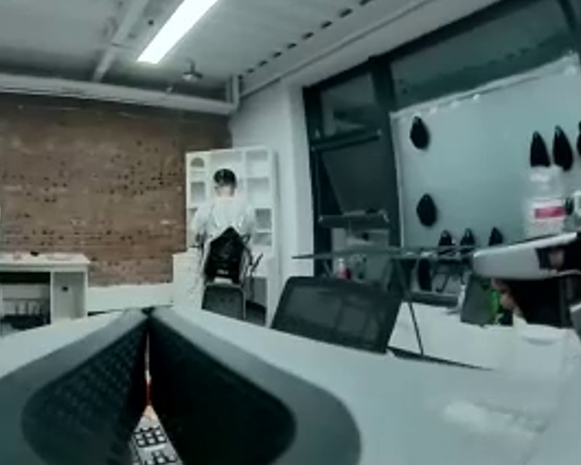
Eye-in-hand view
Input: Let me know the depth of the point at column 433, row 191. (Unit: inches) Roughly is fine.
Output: ~121 inches
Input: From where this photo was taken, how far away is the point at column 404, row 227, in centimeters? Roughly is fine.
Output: ~328 centimeters
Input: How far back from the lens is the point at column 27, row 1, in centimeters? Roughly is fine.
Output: ~157 centimeters
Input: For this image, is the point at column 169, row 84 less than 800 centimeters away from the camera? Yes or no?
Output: yes
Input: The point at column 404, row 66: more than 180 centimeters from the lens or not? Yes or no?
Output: yes
